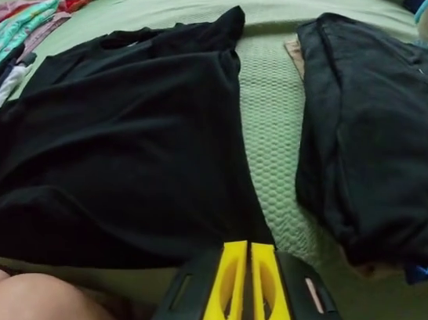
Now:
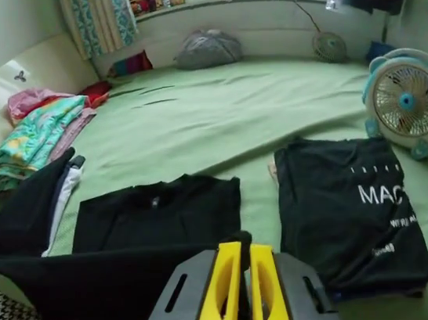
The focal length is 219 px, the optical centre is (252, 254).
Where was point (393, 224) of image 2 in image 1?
out of view
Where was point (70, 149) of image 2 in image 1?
[21, 48]
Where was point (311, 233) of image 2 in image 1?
[375, 130]
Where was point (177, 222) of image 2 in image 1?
[119, 106]
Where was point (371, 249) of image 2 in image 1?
out of view
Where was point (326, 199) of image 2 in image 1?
[393, 89]
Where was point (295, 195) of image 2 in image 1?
[335, 73]
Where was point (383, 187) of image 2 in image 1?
out of view
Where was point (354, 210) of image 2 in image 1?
out of view
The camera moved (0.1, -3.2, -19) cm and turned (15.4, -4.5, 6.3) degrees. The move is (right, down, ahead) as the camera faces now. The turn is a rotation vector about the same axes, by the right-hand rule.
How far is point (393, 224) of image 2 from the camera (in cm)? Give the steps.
Same point in image 1: out of view, so can't triangulate
Depth ≈ 35.6 cm
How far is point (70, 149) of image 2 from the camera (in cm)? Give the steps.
Same point in image 1: (21, 48)
Lens distortion: too large to triangulate
Depth ≈ 51.7 cm
